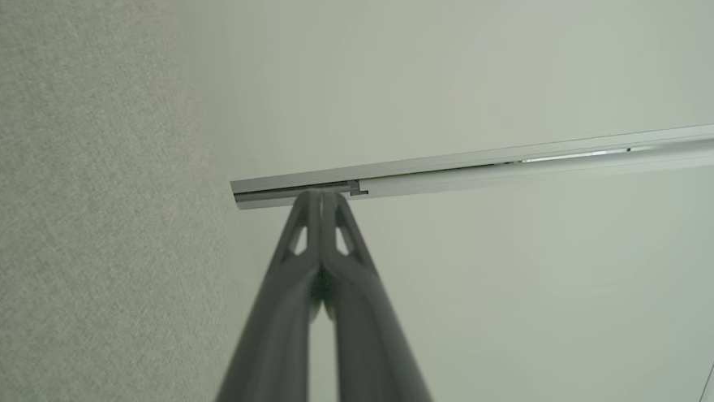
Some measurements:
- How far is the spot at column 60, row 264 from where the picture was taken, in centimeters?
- 18 cm.
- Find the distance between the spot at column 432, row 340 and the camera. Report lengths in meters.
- 0.92 m.
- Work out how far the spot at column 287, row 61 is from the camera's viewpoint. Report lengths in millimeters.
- 644 mm.
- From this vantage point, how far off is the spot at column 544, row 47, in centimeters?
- 64 cm.
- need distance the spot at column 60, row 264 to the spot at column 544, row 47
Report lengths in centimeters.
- 69 cm.
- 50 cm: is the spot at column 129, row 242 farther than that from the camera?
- No.
